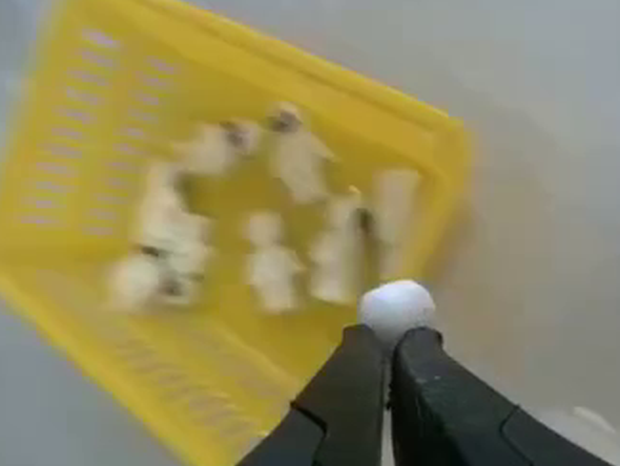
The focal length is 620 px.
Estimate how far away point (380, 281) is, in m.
0.190
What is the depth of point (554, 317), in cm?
17.6
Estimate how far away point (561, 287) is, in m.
0.175
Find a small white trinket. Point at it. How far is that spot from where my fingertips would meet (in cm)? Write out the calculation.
Where the fingertips would meet: pixel (399, 365), depth: about 10.9 cm
Small white trinket: pixel (275, 264), depth: about 20.3 cm
Ahead = object depth - fingertip depth = 20.3 - 10.9 = 9.4 cm
Right of the fingertips: about -3.1 cm
Down from the fingertips: about -1.7 cm
Straight-line distance = sqrt(ahead^2 + right^2 + down^2) = sqrt(9.4^2 + (-3.1)^2 + (-1.7)^2) = 10.0 cm
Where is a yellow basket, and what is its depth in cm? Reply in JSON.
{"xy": [147, 67], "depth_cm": 21.7}
